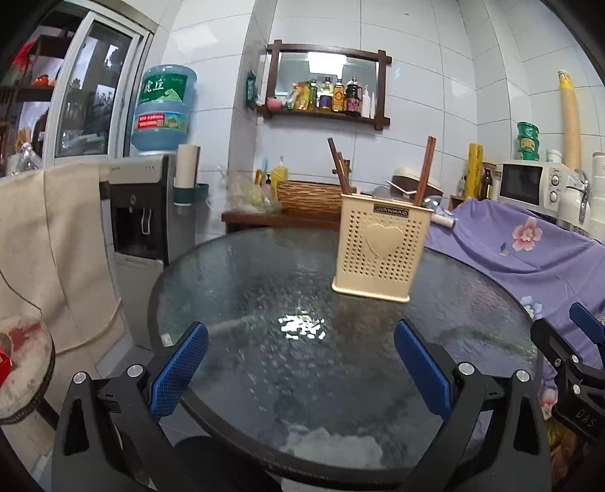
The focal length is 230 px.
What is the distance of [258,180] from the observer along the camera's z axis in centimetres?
127.7

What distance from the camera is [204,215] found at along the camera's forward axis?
102.2 centimetres

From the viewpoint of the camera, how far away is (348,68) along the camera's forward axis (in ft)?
3.555

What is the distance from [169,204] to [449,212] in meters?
1.189

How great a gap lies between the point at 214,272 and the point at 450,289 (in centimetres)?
47.4

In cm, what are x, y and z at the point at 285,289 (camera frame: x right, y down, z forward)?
(-2.7, 5.7, 37.4)

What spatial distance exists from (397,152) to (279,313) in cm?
131.7

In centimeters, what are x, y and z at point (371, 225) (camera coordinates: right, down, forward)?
(10.1, -4.2, 32.7)

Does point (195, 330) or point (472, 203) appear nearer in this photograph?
point (195, 330)

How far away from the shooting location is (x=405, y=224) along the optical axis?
0.314m

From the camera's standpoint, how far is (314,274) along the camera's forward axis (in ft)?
1.450

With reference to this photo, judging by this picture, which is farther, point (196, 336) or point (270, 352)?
point (270, 352)

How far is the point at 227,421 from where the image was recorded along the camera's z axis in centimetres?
14.4

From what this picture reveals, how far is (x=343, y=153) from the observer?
1.267m

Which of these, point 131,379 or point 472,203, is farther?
point 472,203

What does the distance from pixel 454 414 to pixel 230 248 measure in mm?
539

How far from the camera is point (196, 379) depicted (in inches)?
7.11

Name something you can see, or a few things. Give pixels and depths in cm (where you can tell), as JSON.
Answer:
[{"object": "cream perforated utensil holder", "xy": [380, 248], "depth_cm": 33.5}, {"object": "round glass table", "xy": [265, 341]}, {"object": "water dispenser", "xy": [151, 204]}, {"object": "woven basin", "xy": [310, 195], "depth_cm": 94.1}]
